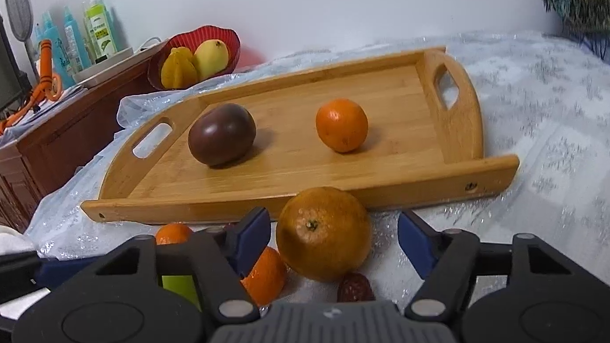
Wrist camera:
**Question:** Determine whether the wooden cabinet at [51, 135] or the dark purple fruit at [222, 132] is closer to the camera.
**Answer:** the dark purple fruit

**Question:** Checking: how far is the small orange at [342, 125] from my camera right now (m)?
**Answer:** around 0.248 meters

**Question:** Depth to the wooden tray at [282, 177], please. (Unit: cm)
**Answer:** around 26.0 centimeters

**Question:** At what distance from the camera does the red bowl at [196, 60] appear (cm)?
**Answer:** around 60.9 centimeters

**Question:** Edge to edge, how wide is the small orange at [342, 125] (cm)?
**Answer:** around 4.0 centimeters

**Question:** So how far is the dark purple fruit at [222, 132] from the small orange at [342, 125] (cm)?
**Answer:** around 10.7 centimeters

